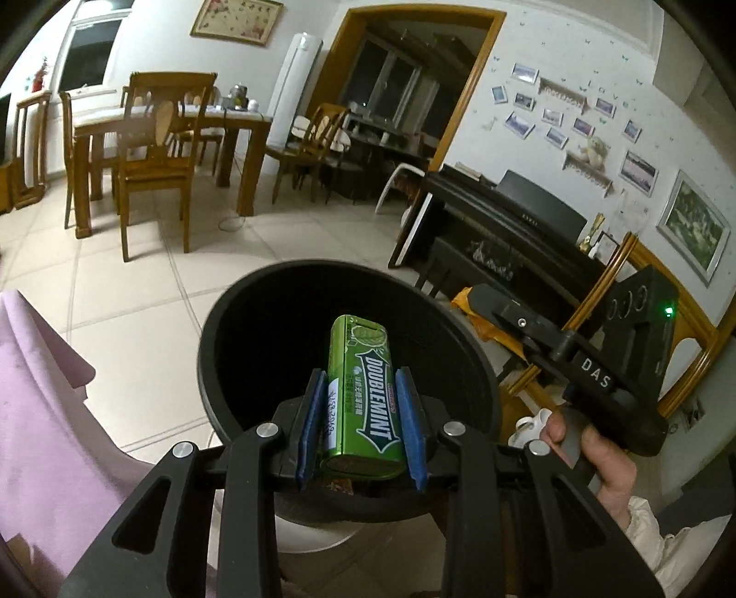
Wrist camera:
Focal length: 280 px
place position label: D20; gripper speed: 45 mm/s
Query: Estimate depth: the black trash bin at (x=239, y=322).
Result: About 0.23 m
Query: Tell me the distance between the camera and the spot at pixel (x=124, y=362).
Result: About 0.78 m
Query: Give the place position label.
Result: D20
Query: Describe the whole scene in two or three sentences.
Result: A hand-held gripper with blue pads holds a green tin above a round black bin in a home with a tiled floor. Behind it are a wooden dining table with chairs and a dark piano against a wall of framed pictures. A purplish-pink cloth is at the left, and a person's hand grips a handle at the right.
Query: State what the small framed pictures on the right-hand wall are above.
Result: They are above the black piano.
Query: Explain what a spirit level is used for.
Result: A spirit level is used to check whether a surface is perfectly horizontal or vertical.
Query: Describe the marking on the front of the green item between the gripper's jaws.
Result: It has the word DOUBLEMINT in white letters on a dark arrow-shaped design.
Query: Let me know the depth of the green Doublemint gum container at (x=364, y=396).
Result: About 0.10 m
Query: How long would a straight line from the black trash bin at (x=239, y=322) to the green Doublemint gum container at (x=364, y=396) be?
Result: About 0.17 m
